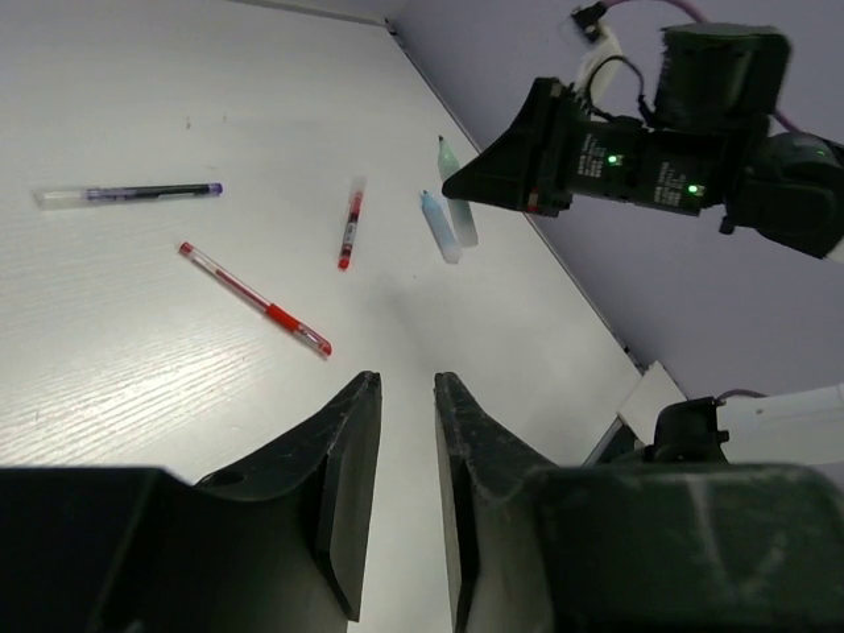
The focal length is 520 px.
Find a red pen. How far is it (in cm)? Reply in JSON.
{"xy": [292, 323], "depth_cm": 43.6}
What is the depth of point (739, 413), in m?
0.474
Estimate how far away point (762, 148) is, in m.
0.321
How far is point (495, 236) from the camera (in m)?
0.719
